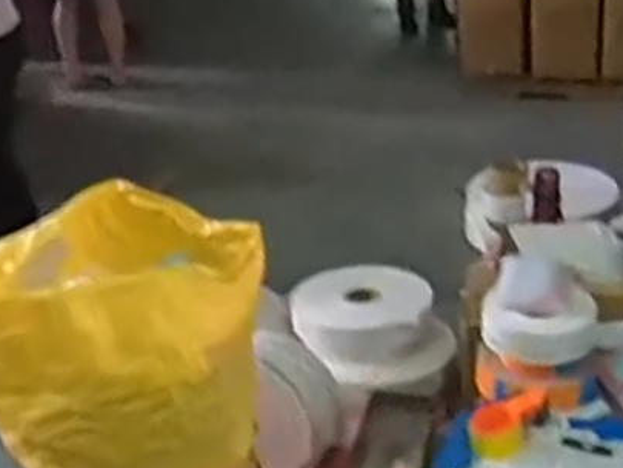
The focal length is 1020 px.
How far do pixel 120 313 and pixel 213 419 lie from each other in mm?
210

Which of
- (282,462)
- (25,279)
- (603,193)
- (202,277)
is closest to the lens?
(202,277)

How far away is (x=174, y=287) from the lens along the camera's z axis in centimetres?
135.7

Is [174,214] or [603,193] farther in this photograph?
[603,193]

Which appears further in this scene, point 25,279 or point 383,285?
point 383,285

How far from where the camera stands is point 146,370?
1.39 m

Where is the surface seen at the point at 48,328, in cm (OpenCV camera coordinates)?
(-32.7, 12.1, 135.7)

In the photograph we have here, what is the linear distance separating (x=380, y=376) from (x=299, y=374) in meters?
0.31

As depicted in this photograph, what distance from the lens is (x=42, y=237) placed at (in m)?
1.61

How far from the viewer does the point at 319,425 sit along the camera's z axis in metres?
2.22

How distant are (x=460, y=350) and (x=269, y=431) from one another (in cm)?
47.8

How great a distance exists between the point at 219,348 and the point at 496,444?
1.743ft

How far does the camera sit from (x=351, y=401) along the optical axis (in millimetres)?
2182

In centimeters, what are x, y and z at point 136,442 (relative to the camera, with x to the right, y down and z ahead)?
(-23.1, 28.0, 141.0)

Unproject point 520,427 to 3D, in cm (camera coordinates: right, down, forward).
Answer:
(35.5, 33.0, 170.5)

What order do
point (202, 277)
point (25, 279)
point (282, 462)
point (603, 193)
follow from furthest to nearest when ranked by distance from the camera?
point (603, 193) → point (282, 462) → point (25, 279) → point (202, 277)

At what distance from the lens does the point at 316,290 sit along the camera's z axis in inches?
96.54

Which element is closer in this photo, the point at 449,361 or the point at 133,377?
the point at 133,377

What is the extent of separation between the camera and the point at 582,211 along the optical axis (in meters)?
2.89

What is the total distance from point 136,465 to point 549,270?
0.80 metres

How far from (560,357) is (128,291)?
80.8 centimetres

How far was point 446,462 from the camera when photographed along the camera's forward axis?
170.4 cm

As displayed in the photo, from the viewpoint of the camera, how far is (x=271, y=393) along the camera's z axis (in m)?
2.23
